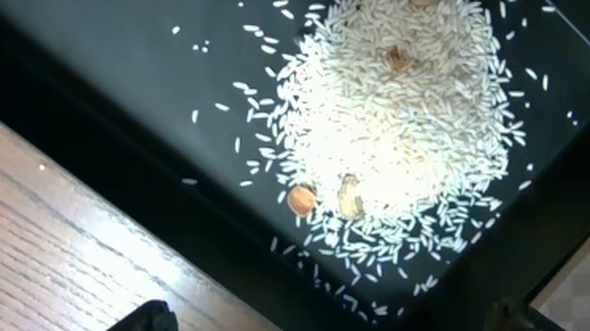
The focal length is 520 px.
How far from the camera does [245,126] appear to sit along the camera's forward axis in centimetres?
23.0

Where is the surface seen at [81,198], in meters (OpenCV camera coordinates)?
(-0.097, 0.015, 0.243)

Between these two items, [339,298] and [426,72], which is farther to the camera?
[339,298]

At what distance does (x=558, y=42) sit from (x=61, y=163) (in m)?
0.211

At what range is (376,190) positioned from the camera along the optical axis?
0.772ft

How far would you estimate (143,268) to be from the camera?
0.251 metres

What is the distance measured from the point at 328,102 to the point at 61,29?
11.7cm

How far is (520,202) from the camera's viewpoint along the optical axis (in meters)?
0.237

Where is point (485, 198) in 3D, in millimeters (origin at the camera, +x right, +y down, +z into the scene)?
(90, 15, 238)

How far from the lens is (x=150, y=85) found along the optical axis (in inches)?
8.91

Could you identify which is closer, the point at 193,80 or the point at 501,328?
the point at 501,328

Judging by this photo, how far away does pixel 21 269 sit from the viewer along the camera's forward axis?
25.1 cm

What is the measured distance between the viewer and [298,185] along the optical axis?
0.775ft

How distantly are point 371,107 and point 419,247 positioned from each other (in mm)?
72

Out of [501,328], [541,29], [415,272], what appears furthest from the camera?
[415,272]

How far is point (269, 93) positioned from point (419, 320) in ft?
0.428

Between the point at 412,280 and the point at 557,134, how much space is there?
97 millimetres

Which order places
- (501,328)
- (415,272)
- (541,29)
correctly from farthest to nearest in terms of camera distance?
1. (415,272)
2. (541,29)
3. (501,328)

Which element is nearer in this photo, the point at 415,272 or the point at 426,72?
the point at 426,72

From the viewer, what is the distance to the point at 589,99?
0.226 m

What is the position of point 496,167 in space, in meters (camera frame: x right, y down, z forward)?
(0.094, 0.001, 0.234)

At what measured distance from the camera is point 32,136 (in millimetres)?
195

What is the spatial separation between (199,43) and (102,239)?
10.2cm
